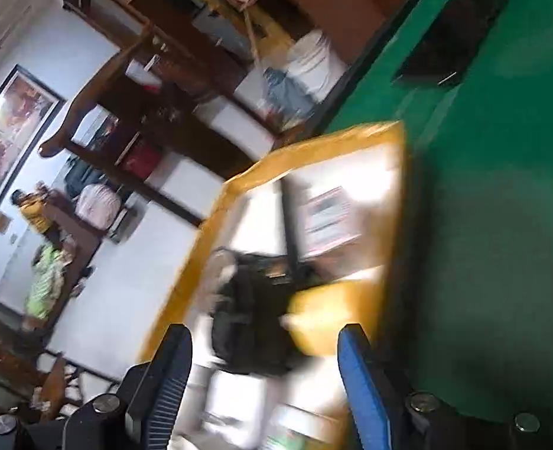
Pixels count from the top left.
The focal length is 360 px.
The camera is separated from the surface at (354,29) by 145.0cm.
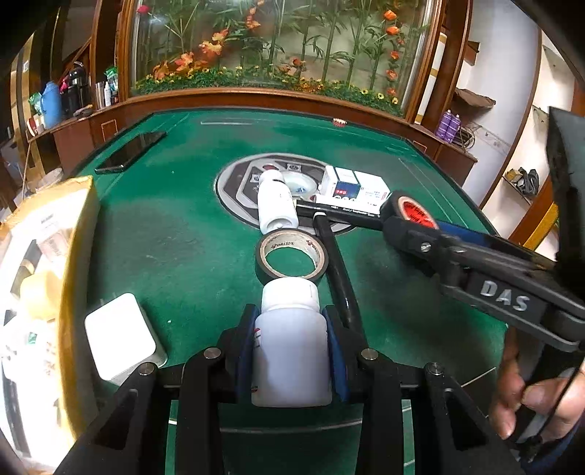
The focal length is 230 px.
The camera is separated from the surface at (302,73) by 98.0cm.
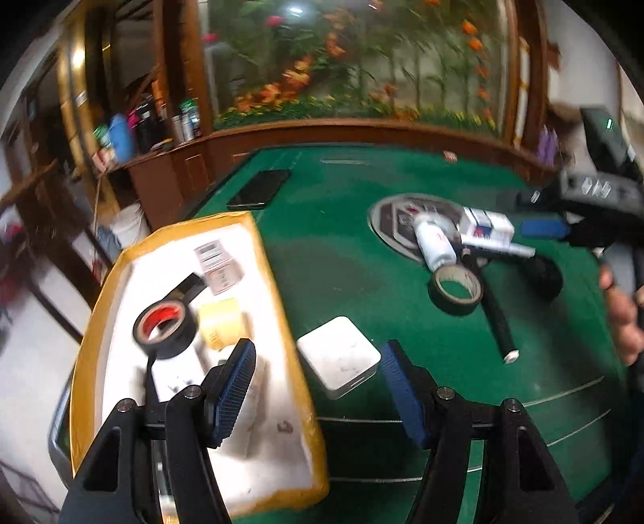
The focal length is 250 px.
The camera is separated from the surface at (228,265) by 23.8cm.
